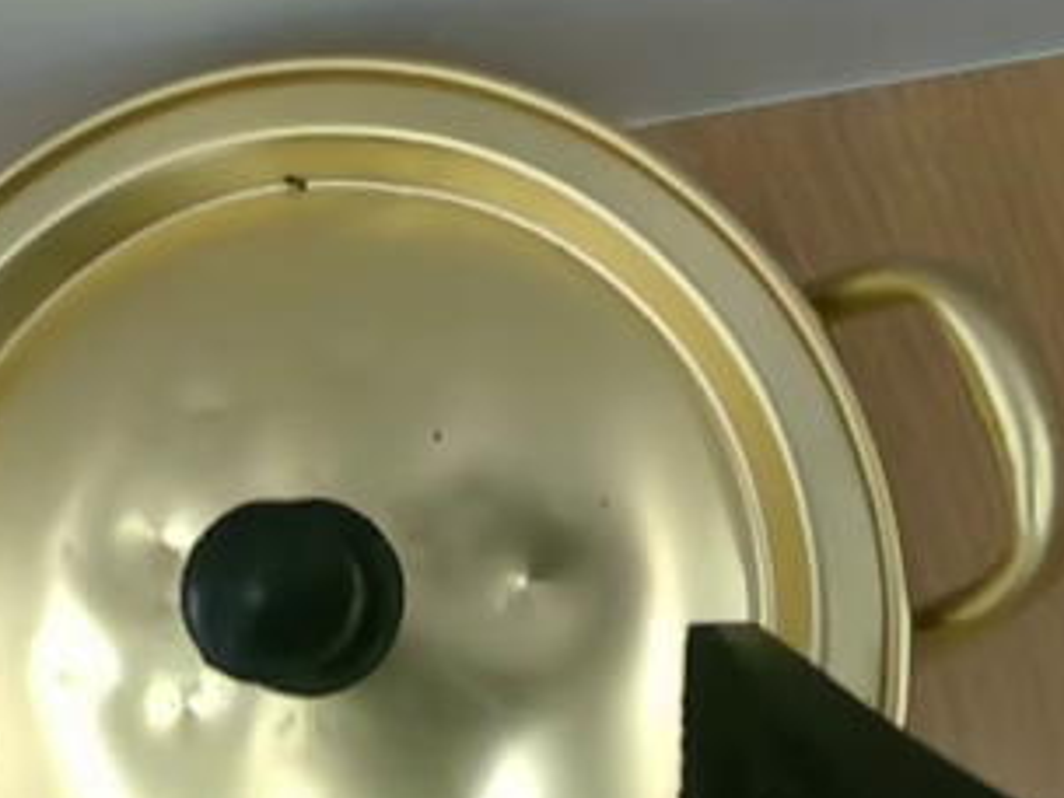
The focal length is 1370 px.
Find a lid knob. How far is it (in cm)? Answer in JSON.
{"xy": [295, 593], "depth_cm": 17.7}
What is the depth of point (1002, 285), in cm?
27.2
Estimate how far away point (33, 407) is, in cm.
21.4
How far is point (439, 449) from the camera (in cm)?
20.3
